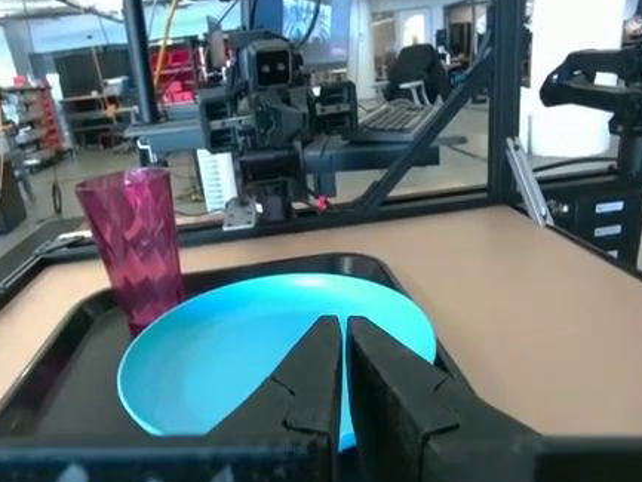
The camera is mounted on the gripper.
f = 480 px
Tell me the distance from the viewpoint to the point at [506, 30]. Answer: 759 millimetres
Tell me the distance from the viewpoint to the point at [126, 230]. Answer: 458 millimetres
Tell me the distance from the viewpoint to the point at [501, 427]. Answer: 60 millimetres
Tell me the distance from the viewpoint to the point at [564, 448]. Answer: 35 millimetres
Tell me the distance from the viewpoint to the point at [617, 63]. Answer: 764 millimetres
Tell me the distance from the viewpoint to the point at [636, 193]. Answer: 852 millimetres
